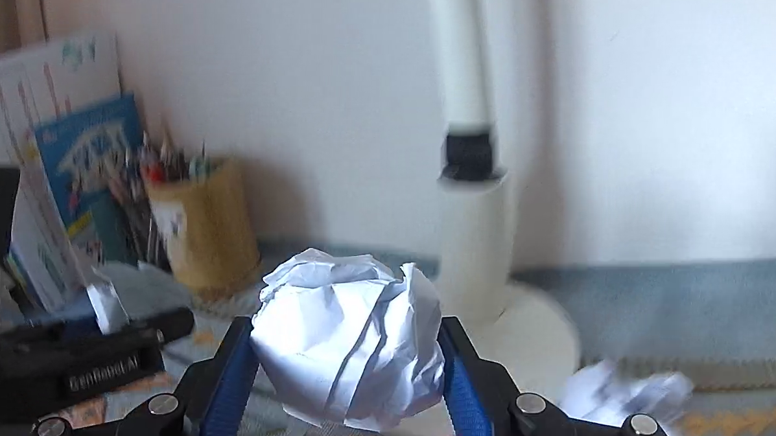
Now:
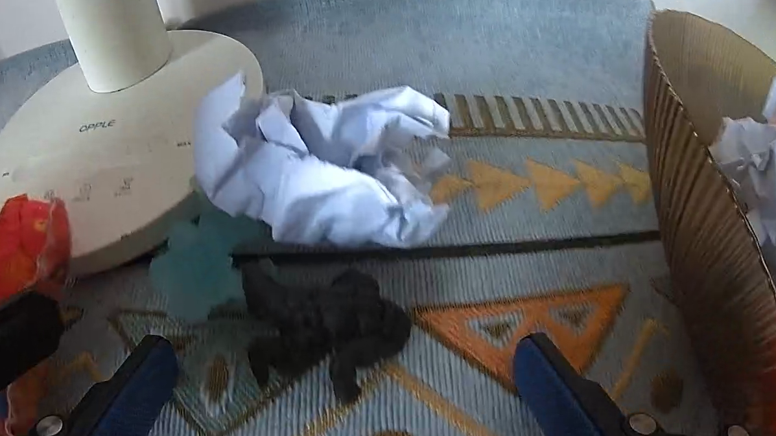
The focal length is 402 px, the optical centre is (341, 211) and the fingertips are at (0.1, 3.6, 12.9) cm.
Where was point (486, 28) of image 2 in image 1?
[709, 302]
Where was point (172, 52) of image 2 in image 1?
[508, 302]
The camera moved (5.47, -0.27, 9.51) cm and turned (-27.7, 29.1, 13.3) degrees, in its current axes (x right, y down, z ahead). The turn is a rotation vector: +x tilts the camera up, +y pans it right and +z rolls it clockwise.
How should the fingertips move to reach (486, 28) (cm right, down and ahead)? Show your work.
In image 1: (709, 302)
Lens distortion: too large to triangulate
Depth by eye ≈ 20.3 cm
Right of the camera ≈ 8.3 cm
Down from the camera ≈ -10.6 cm
From the fingertips = (right, down, depth) - fingertips = (8.3, -10.6, 20.3) - (0.1, 3.6, 12.9) = (8.2, -14.2, 7.4) cm
Between the fingers? no
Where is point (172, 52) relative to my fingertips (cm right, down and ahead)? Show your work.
In image 1: (508, 302)
Lens distortion: too large to triangulate
Depth by eye ≈ 18.1 cm
Right of the camera ≈ -8.7 cm
Down from the camera ≈ -8.2 cm
From the fingertips = (right, down, depth) - fingertips = (-8.7, -8.2, 18.1) - (0.1, 3.6, 12.9) = (-8.8, -11.8, 5.2) cm
Between the fingers? no
